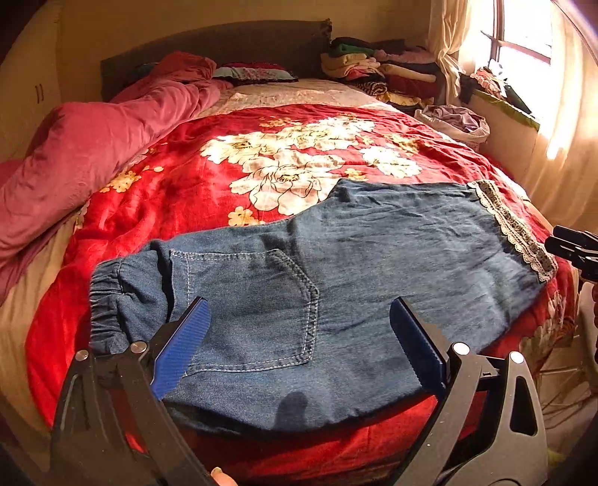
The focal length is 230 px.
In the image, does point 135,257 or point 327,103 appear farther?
point 327,103

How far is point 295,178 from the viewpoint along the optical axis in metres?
0.30

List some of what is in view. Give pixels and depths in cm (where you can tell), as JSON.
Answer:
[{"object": "crumpled pink duvet", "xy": [93, 156]}, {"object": "elastic waistband", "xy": [108, 307], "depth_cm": 11.4}, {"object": "red floral bedspread", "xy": [209, 194], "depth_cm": 26.8}, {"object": "back pocket", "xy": [253, 310], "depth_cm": 16.1}]

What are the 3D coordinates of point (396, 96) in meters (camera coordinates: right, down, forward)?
(0.739, -1.076, 1.389)

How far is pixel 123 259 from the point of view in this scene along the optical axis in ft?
0.44

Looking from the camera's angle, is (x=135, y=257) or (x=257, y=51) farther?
(x=257, y=51)

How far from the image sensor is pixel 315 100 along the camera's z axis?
829 mm

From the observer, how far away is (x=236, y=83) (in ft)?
4.27

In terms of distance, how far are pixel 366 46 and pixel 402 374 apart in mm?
2034

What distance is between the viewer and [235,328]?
14.8 cm

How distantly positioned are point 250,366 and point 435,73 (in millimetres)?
2190

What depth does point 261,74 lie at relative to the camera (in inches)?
51.79

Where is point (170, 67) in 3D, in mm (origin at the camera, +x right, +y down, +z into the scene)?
(-838, -1124, 1016)

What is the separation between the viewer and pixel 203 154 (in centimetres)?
32.7

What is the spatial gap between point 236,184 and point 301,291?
179 millimetres

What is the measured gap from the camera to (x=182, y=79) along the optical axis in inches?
37.72

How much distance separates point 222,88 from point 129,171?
119.1 centimetres

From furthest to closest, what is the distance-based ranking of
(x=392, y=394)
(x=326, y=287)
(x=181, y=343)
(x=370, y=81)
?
1. (x=370, y=81)
2. (x=326, y=287)
3. (x=392, y=394)
4. (x=181, y=343)
